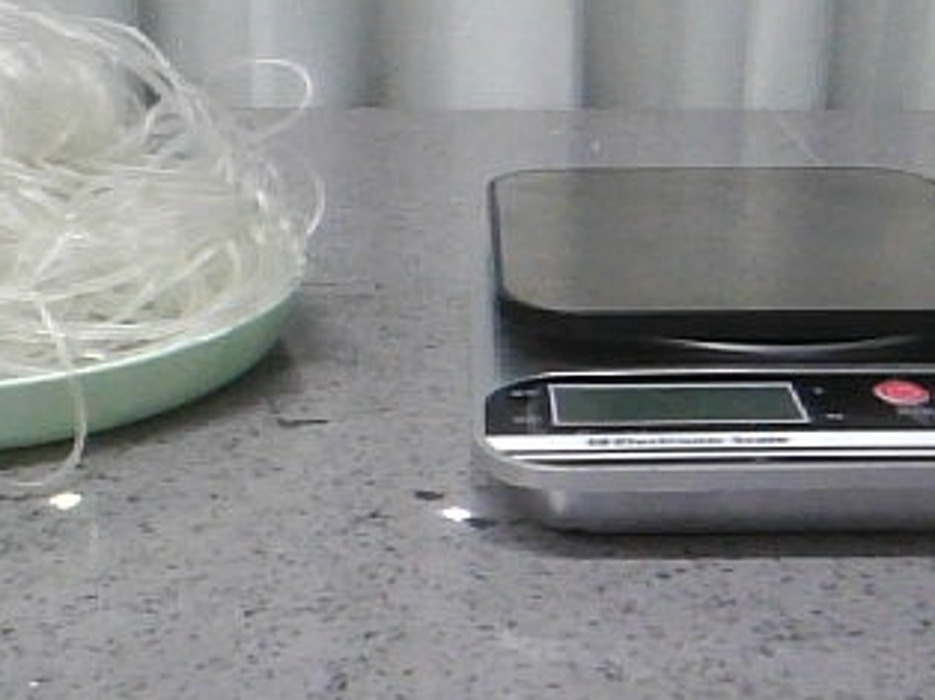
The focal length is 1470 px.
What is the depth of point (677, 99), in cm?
83.0
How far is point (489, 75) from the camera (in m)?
0.766
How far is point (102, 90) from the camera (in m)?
0.393
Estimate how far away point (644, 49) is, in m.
0.828
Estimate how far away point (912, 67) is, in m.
0.817
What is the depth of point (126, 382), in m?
0.345
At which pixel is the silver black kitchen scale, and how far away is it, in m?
(710, 350), 0.347 m
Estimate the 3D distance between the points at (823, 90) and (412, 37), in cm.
23.0
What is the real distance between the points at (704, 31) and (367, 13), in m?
0.186
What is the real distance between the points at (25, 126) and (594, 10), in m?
0.502
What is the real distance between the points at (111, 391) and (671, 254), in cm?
55.4
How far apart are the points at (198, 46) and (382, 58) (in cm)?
10.3
